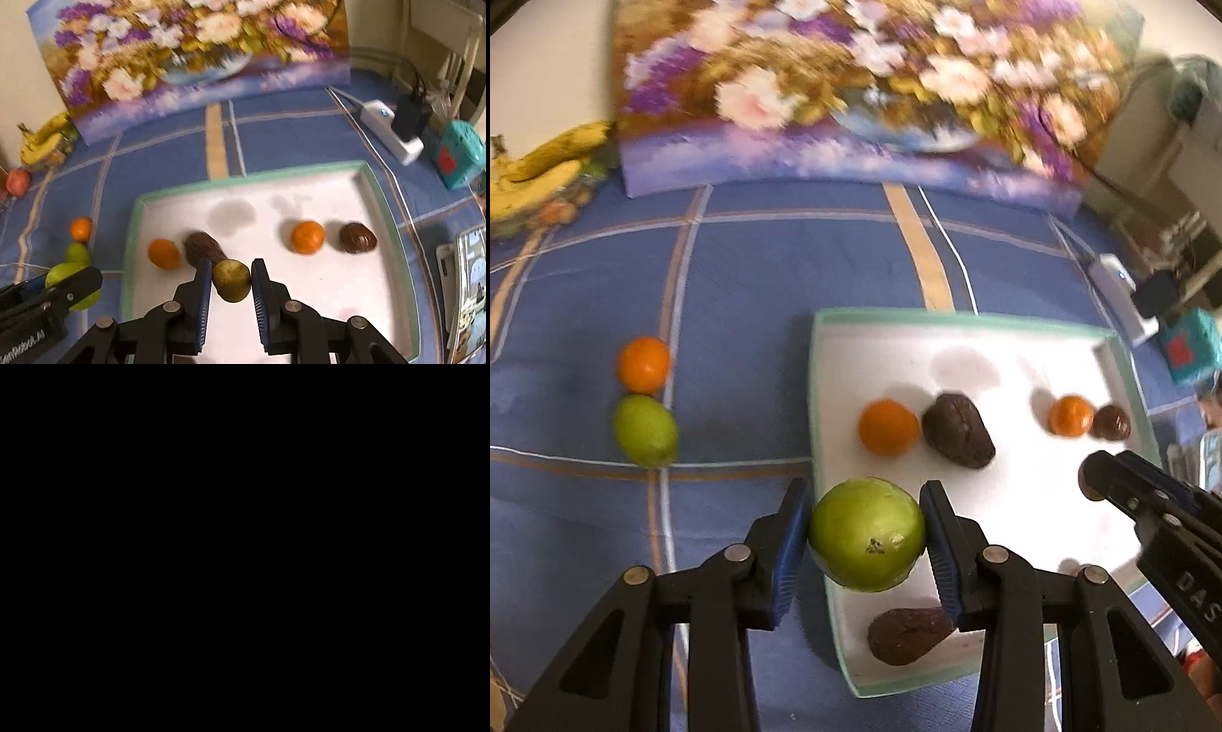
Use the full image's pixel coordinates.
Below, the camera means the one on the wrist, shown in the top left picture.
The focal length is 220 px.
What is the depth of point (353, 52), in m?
0.357
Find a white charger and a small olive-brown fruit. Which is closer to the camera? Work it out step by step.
White charger: at (388, 132), depth ≈ 24.8 cm
Small olive-brown fruit: at (231, 281), depth ≈ 11.5 cm
Depths: 11.5 < 24.8
Closer to the camera: small olive-brown fruit
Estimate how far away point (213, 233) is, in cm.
25.0
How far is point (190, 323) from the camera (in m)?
0.069
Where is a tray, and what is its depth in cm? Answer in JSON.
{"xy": [337, 302], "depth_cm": 18.5}
